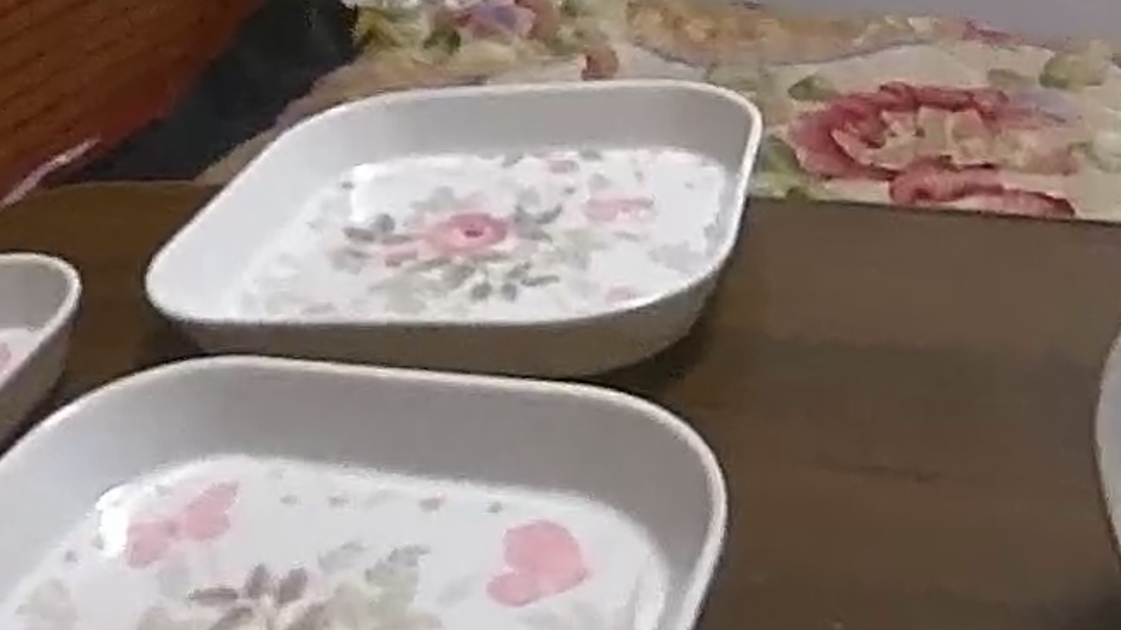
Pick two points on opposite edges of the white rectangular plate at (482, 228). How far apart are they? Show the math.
True span: about 14.1 cm
Opposite edges: (183, 229), (736, 229)
Span in the image = 736 - 183 = 553 px
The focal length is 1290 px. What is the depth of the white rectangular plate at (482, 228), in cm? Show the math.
Depth = focal length * true span / span in the image = 1290 * 14.1 / 553 = 32.9 cm
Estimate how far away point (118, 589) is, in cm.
23.0
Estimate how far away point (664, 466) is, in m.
0.217
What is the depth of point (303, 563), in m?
0.227
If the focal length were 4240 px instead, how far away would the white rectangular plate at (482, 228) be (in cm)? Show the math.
Depth = focal length * true span / span in the image = 4240 * 14.1 / 553 = 108.1 cm
